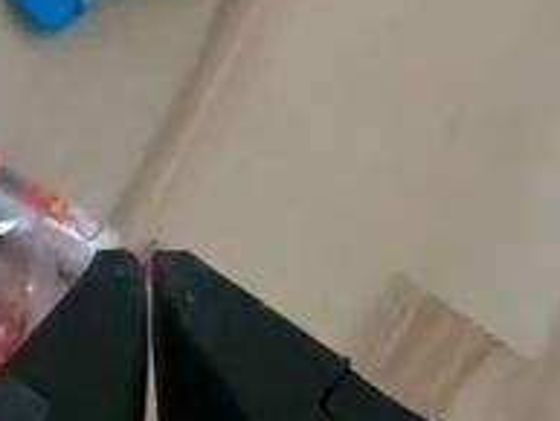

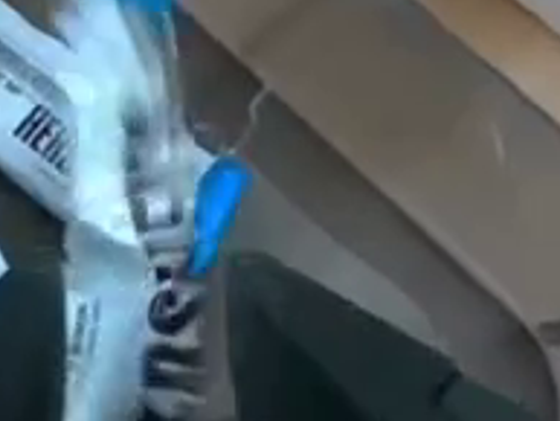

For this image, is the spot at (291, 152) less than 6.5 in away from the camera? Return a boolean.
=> False
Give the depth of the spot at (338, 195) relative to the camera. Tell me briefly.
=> Roughly 8.6 in.
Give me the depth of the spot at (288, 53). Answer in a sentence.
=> The spot at (288, 53) sits about 8.8 in away.
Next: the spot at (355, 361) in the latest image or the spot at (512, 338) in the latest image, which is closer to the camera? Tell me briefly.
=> Going with the spot at (355, 361) in the latest image.
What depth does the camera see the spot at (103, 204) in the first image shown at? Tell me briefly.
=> 7.3 in.
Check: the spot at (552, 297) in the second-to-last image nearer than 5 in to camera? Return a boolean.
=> False
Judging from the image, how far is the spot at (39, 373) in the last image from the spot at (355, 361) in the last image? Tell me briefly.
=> Around 1.0 in.
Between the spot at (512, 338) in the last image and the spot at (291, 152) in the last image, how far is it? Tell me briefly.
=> approx 2.4 in
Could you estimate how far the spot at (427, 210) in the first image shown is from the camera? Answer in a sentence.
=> I'd estimate 8.7 in.
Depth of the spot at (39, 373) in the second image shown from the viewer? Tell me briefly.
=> Estimated at 3.0 in.
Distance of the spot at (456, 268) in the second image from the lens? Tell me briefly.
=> Looks like 8.7 in.
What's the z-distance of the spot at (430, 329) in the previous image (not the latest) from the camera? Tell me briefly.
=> 8.6 in from the camera.
